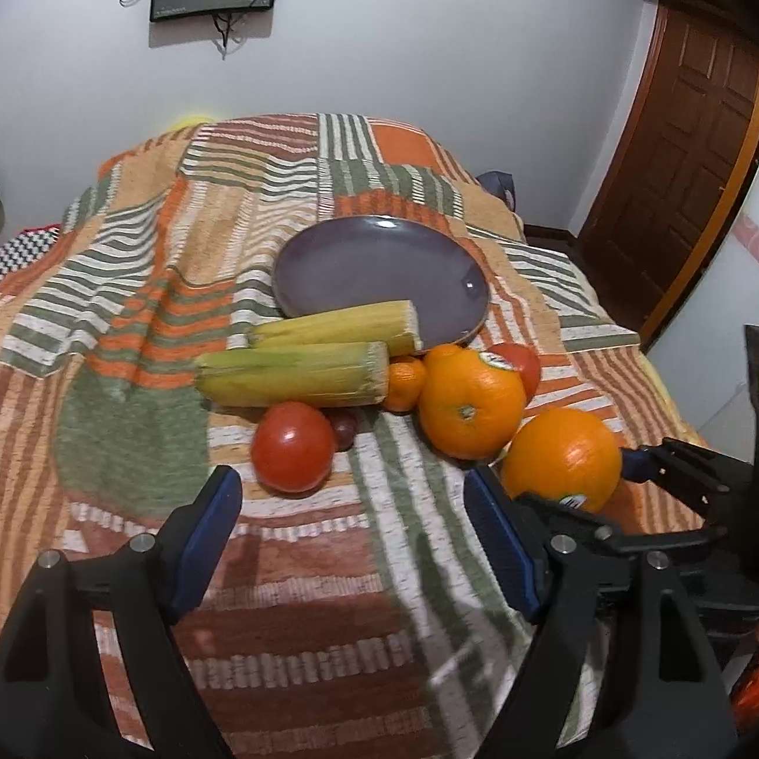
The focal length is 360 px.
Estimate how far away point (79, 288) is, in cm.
26.6
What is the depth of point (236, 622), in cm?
13.1
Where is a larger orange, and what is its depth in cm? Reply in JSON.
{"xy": [565, 457], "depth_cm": 13.9}
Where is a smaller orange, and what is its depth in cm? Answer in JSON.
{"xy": [406, 372], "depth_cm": 21.9}
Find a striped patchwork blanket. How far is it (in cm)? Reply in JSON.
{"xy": [354, 626], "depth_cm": 13.1}
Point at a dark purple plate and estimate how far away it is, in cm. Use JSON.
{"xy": [348, 262], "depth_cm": 32.8}
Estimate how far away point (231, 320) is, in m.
0.262
